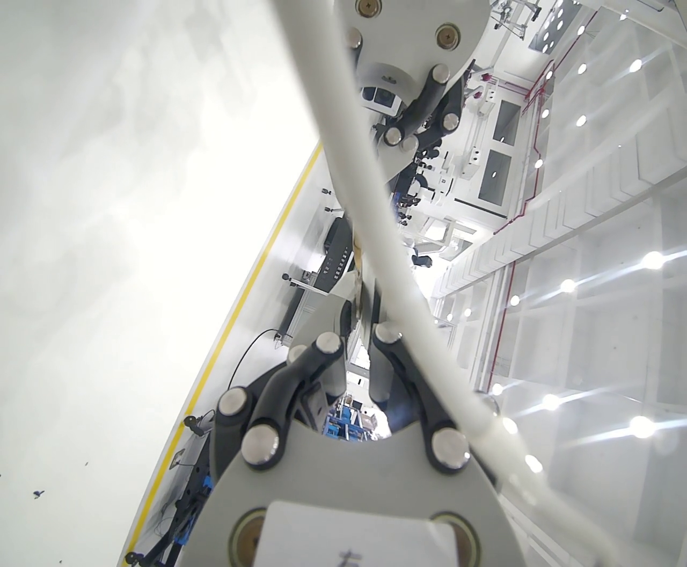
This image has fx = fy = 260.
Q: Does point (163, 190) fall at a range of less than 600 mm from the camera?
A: Yes.
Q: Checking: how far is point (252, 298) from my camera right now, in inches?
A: About 83.0 in.
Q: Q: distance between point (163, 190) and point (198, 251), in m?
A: About 0.098 m.
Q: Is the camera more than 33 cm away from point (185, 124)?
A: No.
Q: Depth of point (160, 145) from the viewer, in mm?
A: About 223 mm.
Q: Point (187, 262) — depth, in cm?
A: About 31.3 cm.
